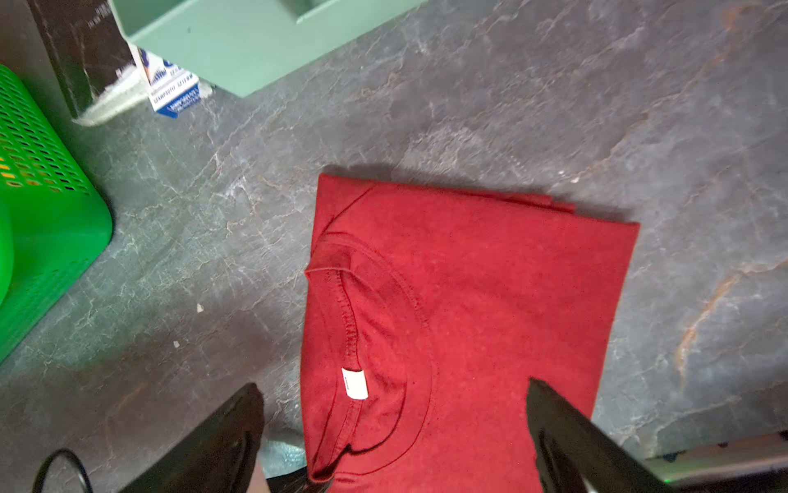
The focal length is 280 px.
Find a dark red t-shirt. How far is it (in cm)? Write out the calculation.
Location: (466, 288)
Opposite edges: (304, 331), (603, 359)
Size in the image = sqrt((603 - 304)^2 + (359 - 331)^2) = 300 px
Physical size: about 23.3 cm
Distance = focal length * physical size / size in the image = 280 * 23.3 / 300 = 21.7 cm
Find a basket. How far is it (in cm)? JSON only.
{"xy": [69, 218], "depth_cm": 23.5}
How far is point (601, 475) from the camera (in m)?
0.062
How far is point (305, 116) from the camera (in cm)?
23.1
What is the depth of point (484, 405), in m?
0.228
